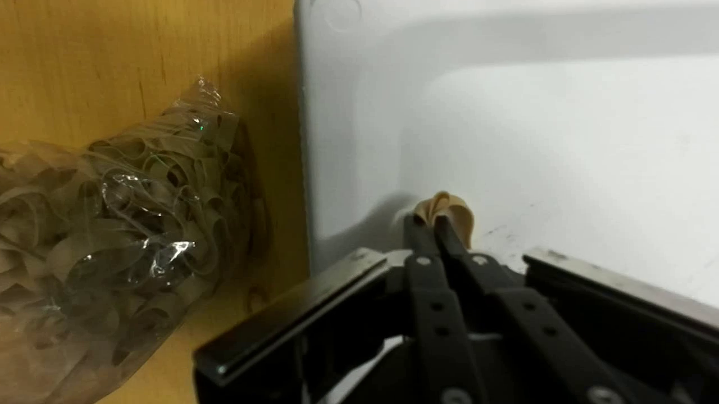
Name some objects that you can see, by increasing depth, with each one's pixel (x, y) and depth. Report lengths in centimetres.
- white plastic tray: [588, 131]; 17.7 cm
- clear plastic bag: [107, 246]; 20.0 cm

